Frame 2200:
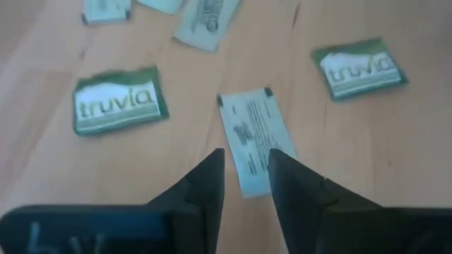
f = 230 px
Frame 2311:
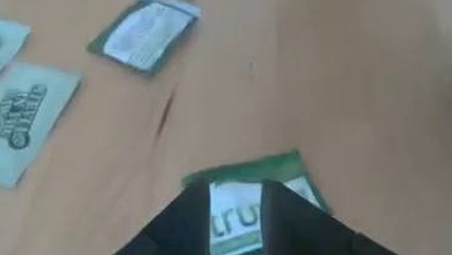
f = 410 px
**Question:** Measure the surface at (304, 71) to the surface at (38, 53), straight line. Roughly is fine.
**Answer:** 13 cm

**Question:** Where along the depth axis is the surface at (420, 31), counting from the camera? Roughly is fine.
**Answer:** 24 cm

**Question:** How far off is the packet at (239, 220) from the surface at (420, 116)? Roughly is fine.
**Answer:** 11 cm

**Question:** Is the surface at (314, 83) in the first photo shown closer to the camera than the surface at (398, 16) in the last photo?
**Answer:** Yep

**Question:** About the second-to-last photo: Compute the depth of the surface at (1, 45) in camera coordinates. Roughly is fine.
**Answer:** 15 cm

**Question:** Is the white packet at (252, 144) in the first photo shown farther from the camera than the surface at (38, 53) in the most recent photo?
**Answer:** Nope

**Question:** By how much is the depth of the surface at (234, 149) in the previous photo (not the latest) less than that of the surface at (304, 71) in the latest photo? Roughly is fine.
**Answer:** 8 cm

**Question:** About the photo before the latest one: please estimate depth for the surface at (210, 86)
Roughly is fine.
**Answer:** 14 cm

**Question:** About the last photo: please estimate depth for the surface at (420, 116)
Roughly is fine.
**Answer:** 20 cm

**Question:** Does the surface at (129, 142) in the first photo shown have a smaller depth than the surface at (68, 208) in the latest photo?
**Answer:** Yep

